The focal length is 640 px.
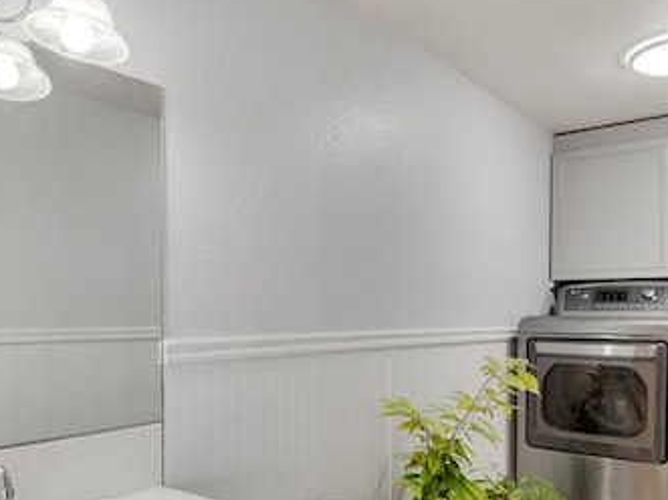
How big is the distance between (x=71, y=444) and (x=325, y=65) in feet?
4.65

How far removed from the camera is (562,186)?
145 inches

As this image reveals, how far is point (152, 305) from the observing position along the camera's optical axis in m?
1.55

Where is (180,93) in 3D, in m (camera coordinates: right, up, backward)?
(-0.39, 0.39, -1.68)

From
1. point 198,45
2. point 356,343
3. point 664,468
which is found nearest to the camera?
point 198,45

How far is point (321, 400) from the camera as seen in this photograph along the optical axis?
2046mm

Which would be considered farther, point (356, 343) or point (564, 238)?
point (564, 238)

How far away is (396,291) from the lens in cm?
240

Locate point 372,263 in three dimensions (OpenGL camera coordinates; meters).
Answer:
(0.13, -0.05, -2.29)

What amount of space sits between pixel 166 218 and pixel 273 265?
40 cm

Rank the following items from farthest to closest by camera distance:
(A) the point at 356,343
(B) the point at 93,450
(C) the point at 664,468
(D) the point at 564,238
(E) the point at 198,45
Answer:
(D) the point at 564,238 > (C) the point at 664,468 > (A) the point at 356,343 > (E) the point at 198,45 > (B) the point at 93,450

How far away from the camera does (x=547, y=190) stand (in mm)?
3686

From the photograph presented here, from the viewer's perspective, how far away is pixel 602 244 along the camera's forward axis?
11.5 feet

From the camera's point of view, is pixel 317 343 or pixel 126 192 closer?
pixel 126 192

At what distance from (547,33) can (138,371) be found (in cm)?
195

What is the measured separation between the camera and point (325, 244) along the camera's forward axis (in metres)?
2.10

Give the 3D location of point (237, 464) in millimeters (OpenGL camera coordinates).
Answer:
(-270, -598, -1732)

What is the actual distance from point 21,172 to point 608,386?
2.54 meters

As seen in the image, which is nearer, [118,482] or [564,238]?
[118,482]

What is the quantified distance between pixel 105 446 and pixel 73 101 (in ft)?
2.56

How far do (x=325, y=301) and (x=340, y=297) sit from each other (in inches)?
2.9

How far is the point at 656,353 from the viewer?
108 inches

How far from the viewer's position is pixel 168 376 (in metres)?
1.57
